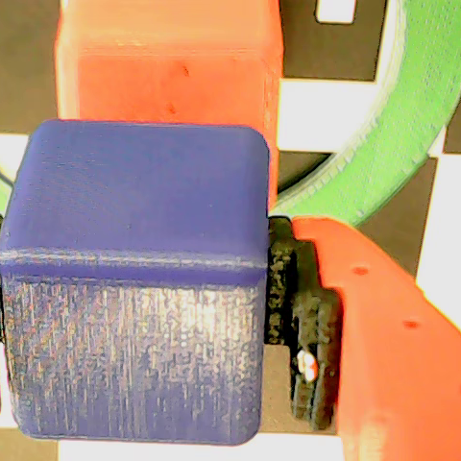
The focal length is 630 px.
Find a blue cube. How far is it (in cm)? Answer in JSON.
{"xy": [133, 247], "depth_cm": 10.7}
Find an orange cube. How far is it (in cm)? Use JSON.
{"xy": [155, 61], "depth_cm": 15.0}
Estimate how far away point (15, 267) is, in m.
0.104
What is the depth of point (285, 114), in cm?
19.7
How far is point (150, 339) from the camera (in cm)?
11.0
